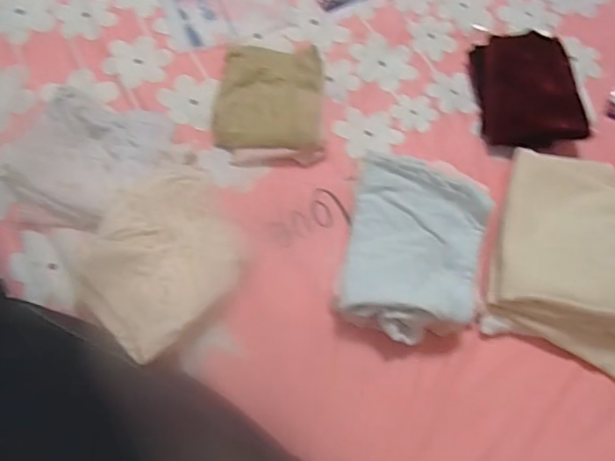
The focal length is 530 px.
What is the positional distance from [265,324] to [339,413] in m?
0.107

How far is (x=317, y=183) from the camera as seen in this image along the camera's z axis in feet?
1.923

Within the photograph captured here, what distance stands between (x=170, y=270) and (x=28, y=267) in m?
0.149

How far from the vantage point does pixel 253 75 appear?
595 millimetres

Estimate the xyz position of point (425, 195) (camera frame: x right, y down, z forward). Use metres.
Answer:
(0.117, -0.036, 0.544)

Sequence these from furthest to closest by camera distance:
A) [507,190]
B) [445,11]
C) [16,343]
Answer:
[445,11] > [507,190] > [16,343]

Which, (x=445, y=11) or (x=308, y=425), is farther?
(x=445, y=11)

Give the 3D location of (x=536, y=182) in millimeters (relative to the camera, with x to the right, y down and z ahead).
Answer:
(234, -50, 565)

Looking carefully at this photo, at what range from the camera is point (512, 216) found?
563mm

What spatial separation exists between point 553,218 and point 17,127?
0.578m

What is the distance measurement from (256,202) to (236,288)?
0.097m

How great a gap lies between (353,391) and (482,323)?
14.3cm

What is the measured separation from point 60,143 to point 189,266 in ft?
0.605

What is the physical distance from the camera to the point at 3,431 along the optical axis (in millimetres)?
471

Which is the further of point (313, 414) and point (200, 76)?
point (200, 76)

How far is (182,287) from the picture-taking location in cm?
49.3

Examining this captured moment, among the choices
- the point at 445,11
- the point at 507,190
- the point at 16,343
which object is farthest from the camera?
the point at 445,11

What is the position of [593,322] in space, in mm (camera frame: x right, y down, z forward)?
(261, 83, 520)

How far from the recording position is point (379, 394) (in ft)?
1.747

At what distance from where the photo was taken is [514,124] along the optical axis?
1.866 ft

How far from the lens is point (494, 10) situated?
692mm

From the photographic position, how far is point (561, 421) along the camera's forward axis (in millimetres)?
526

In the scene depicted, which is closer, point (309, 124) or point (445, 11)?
point (309, 124)
